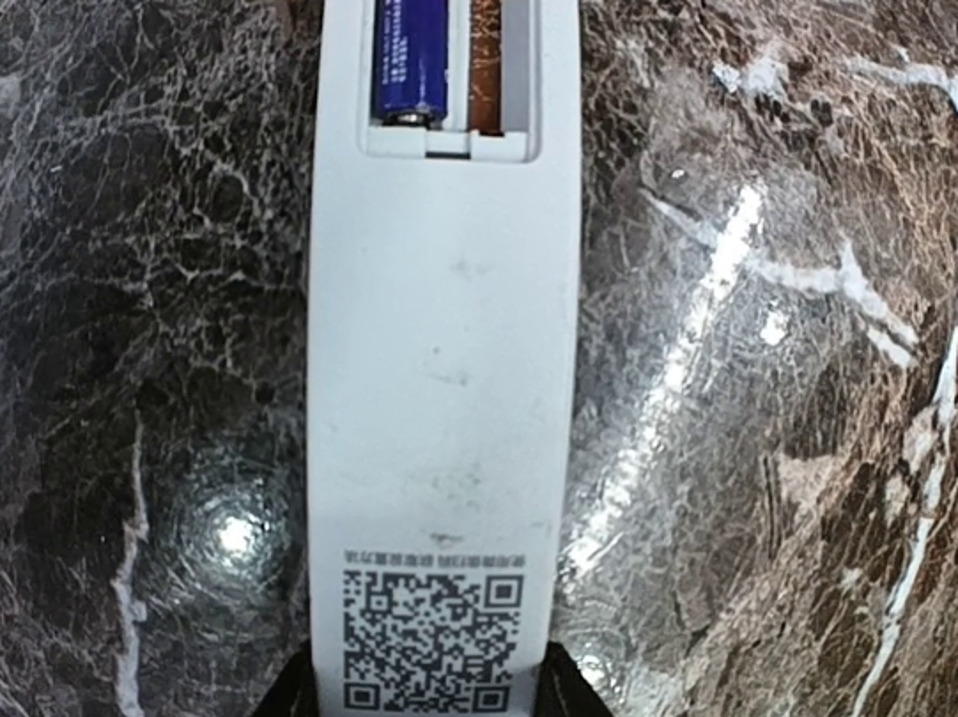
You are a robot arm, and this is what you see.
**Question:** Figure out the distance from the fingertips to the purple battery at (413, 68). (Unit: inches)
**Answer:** The purple battery at (413, 68) is 3.7 inches away.

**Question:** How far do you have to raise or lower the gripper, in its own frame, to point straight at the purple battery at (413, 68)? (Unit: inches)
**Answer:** Go 3.6 inches up.

